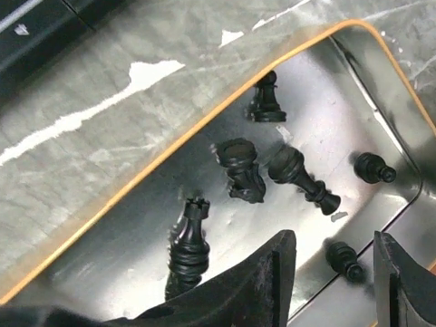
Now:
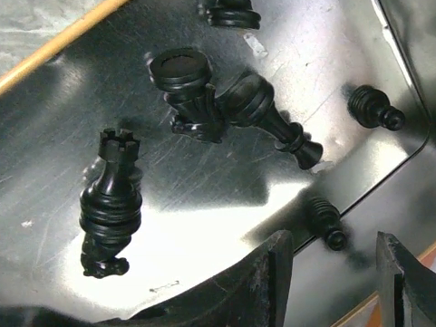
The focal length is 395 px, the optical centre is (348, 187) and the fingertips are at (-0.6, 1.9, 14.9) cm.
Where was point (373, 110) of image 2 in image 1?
[373, 170]
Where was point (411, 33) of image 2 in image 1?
[394, 113]
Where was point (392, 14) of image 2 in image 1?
[379, 101]
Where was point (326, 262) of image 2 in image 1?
[348, 294]
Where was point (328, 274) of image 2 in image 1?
[349, 304]
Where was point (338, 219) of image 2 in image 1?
[356, 258]
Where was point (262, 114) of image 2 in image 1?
[296, 174]
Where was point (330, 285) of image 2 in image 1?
[351, 313]
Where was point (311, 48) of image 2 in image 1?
[323, 130]
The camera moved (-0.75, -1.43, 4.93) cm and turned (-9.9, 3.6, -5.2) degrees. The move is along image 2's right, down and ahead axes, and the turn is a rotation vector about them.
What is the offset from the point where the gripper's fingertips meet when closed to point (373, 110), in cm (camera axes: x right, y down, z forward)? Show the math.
Match in image 1: (373, 170)
Lens distortion: small
Corrected for the turn = (373, 170) rotated by (9.9, -3.6, 5.2) degrees = (353, 102)
Parallax in x = 353 − 373 = -20 px
Pixels from centre = 353 − 348 = 5 px
Depth = (focal length × move right − pixels from centre × move ahead) ÷ parallax = (395 × (-0.75) − 5 × 4.93) ÷ (-20) = (-296.25 − 24.65) ÷ (-20) = -320.9 ÷ (-20) = 16.0 cm
Right of the camera = (x − centre x) × depth ÷ focal length = (373 − 348) × 16.0 ÷ 395 = 1.0 cm
Down from the camera = (y − centre y) × depth ÷ focal length = (110 − 187) × 16.0 ÷ 395 = -3.1 cm
From the fingertips = (right, down, depth) − fingertips = (1.0, -3.1, 16.0) − (-0.6, 1.9, 14.9) = (1.6, -5.0, 1.1) cm
Between the fingers? no
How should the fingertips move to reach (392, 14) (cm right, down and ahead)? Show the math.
Match in image 1: (379, 101)
Lens distortion: small
Corrected for the turn = (379, 101) rotated by (9.9, -3.6, 5.2) degrees = (366, 29)
Parallax in x = 366 − 392 = -26 px
Pixels from centre = 366 − 348 = 18 px
Depth = (focal length × move right − pixels from centre × move ahead) ÷ parallax = (395 × (-0.75) − 18 × 4.93) ÷ (-26) = (-296.25 − 88.74) ÷ (-26) = -384.99 ÷ (-26) = 14.8 cm
Right of the camera = (x − centre x) × depth ÷ focal length = (392 − 348) × 14.8 ÷ 395 = 1.6 cm
Down from the camera = (y − centre y) × depth ÷ focal length = (14 − 187) × 14.8 ÷ 395 = -6.5 cm
From the fingertips = (right, down, depth) − fingertips = (1.6, -6.5, 14.8) − (-0.6, 1.9, 14.9) = (2.2, -8.4, -0.1) cm
Between the fingers? no
